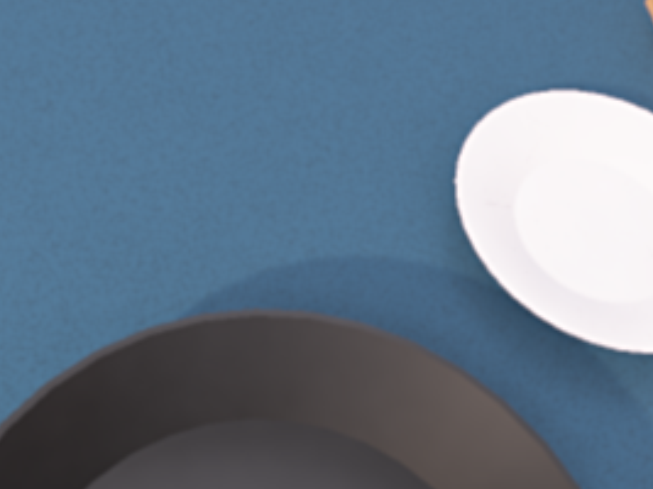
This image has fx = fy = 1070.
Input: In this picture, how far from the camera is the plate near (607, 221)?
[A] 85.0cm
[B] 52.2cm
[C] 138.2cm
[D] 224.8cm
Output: B
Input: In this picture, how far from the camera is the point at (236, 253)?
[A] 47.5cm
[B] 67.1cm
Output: A
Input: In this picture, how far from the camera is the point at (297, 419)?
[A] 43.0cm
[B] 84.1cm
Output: A
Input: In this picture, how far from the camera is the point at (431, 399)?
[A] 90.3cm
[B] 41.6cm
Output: B
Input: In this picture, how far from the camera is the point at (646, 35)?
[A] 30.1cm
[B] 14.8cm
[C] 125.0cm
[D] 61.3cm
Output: D
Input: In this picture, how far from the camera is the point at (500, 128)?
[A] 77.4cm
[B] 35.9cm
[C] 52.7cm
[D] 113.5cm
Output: C
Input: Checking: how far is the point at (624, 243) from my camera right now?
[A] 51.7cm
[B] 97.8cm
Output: A
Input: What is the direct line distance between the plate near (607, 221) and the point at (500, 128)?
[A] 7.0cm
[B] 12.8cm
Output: A
